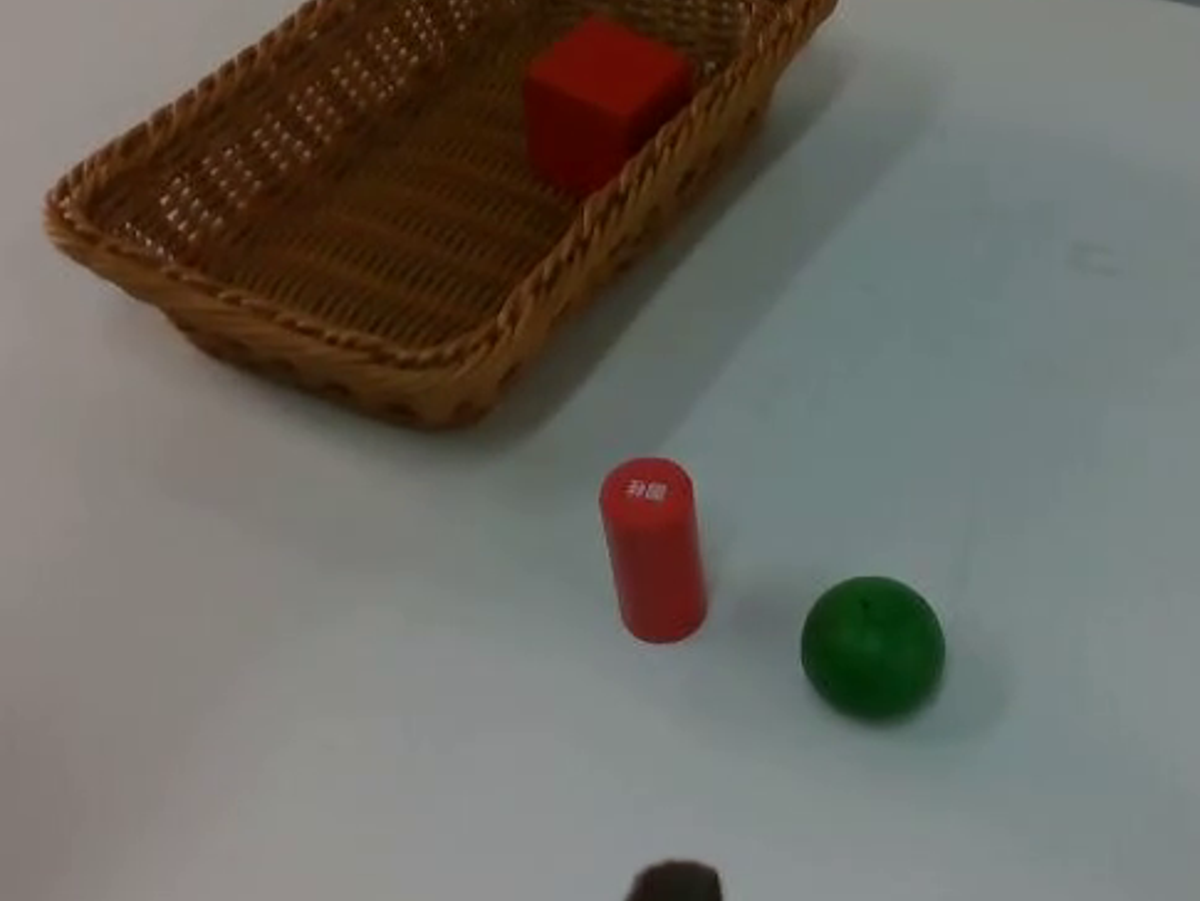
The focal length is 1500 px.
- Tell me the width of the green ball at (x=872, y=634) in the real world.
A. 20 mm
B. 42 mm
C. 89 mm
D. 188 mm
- B. 42 mm
